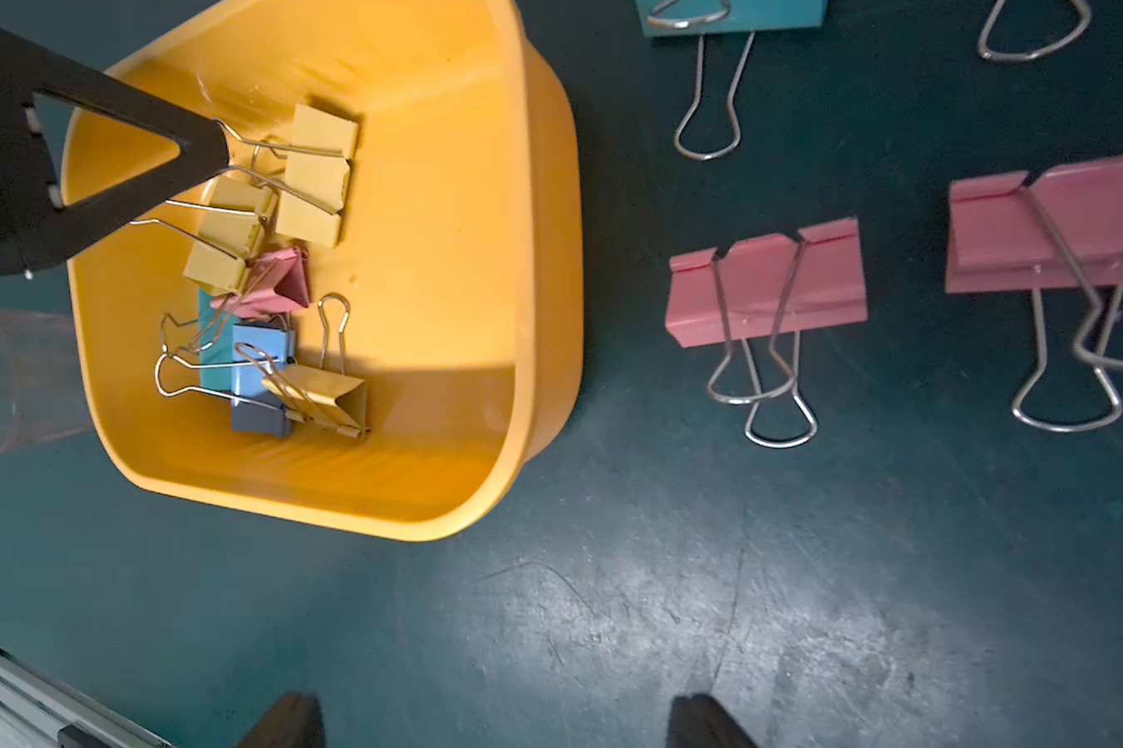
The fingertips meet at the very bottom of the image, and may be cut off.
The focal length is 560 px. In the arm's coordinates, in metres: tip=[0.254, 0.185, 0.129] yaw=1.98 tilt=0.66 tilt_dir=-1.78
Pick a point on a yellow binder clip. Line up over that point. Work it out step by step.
Yellow binder clip: at (319, 175)
Where the gripper would land: (667, 536)
Error right in the image ~ -0.151 m
Error up in the image ~ 0.133 m
Image right, in the arm's axes = (cos(yaw), sin(yaw)) = (cos(1.98), sin(1.98)) = (-0.398, 0.917)
Image up, in the arm's axes = (-sin(yaw), cos(yaw)) = (-0.917, -0.398)
Move = error right * image right + error up * image up = -0.151 * (-0.398, 0.917) + 0.133 * (-0.917, -0.398) = (-0.062, -0.191) m
Target = tip + move = (0.254, 0.185) + (-0.062, -0.191) = (0.192, -0.006) m
Distance to move = sqrt((-0.062)**2 + (-0.191)**2) = 0.201 m
Lined up before moving (within 0.02 m)? 0.201 >= 0.02, so no
